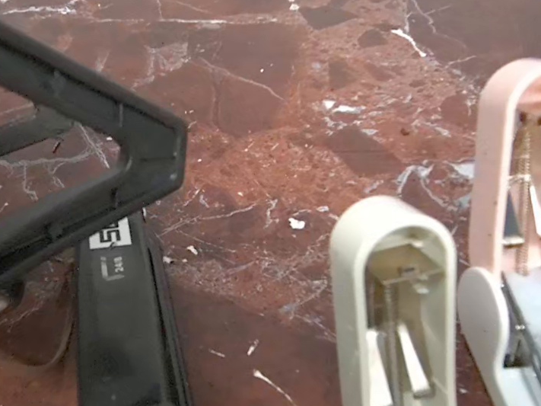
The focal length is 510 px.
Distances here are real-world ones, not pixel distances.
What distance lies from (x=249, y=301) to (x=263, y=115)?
100mm

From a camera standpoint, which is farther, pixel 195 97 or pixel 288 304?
pixel 195 97

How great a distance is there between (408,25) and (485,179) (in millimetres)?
162

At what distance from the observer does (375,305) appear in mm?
134

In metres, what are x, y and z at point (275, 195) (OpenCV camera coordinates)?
(-0.001, -0.002, 0.221)

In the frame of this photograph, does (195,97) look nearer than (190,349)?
No

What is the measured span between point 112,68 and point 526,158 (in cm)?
20.9

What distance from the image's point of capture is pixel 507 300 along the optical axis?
0.166m

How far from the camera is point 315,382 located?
0.551 feet

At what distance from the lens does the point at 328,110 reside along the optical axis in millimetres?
257

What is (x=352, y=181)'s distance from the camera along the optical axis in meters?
0.227

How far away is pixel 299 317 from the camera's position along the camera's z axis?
7.21 inches

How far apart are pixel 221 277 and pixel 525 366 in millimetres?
95

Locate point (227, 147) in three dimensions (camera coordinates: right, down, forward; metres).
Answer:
(-0.022, -0.023, 0.240)

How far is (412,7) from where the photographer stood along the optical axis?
317 mm

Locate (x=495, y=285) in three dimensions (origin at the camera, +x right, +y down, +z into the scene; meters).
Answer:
(0.061, 0.023, 0.164)

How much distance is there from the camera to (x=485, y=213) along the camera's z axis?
0.549 feet

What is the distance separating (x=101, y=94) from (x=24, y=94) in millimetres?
16

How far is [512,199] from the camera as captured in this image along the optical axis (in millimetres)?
166

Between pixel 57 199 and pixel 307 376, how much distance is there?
105mm
